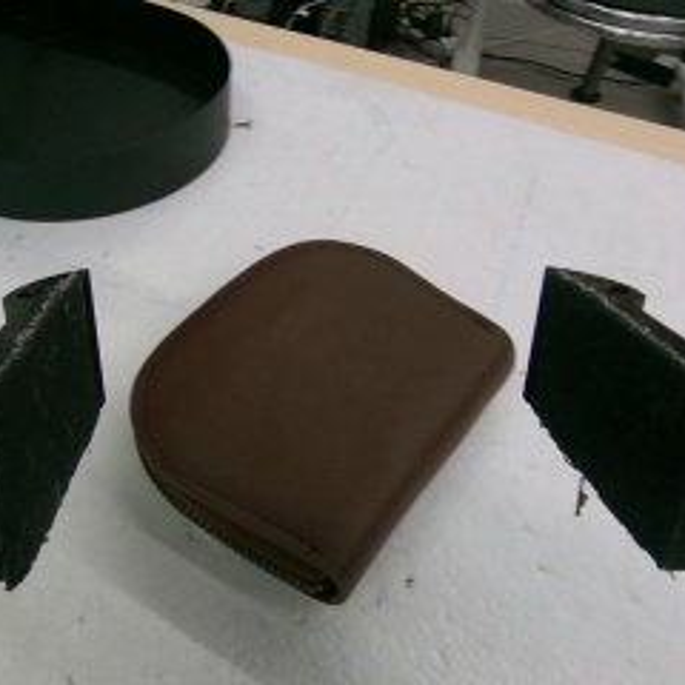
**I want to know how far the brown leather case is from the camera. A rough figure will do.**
17 cm.

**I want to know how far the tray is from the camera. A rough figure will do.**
32 cm.

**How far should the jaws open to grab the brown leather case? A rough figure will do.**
8 cm.

